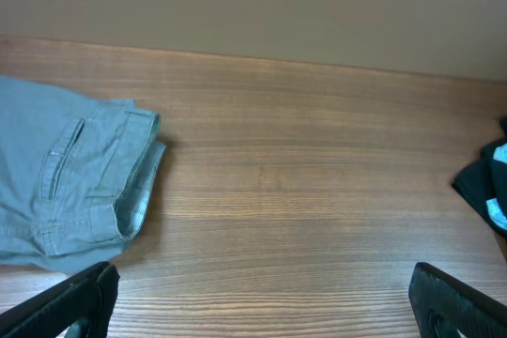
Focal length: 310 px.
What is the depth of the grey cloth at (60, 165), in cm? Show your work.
Real span: about 26.4 cm
Edges: (42, 267), (74, 93)
Span in pixels = sqrt((74 - 42)^2 + (267 - 93)^2) = 177 px
Distance = focal length * real span / span in pixels = 310 * 26.4 / 177 = 46.2 cm
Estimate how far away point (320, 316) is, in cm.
47.5
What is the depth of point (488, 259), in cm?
57.4
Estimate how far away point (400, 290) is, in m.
0.52
